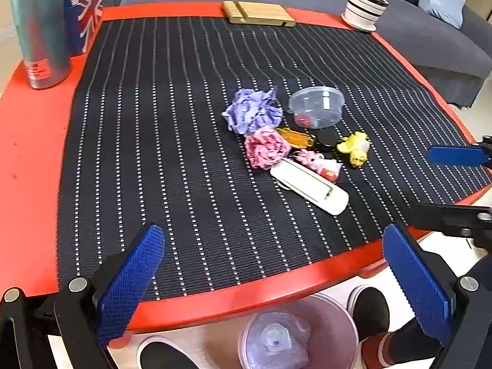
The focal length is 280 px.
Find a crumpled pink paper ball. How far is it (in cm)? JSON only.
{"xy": [266, 147], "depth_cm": 23.7}
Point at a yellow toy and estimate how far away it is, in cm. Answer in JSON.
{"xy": [354, 147], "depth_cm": 28.0}
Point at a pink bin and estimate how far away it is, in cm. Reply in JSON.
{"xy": [300, 345], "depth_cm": 51.5}
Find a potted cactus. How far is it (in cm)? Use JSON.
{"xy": [367, 3], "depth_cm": 52.2}
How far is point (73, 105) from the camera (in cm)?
24.3
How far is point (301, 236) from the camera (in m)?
0.221
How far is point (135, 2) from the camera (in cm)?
53.6
